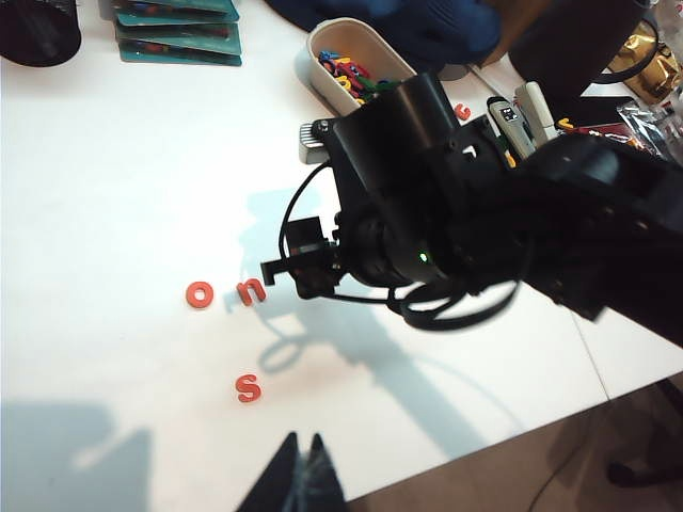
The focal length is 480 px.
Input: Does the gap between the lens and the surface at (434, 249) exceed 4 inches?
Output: Yes
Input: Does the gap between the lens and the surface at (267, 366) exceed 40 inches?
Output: No
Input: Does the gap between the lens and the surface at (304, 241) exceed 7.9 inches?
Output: Yes
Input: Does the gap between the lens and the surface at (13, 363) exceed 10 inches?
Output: Yes
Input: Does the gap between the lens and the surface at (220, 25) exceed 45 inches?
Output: No
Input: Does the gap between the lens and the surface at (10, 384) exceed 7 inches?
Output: Yes
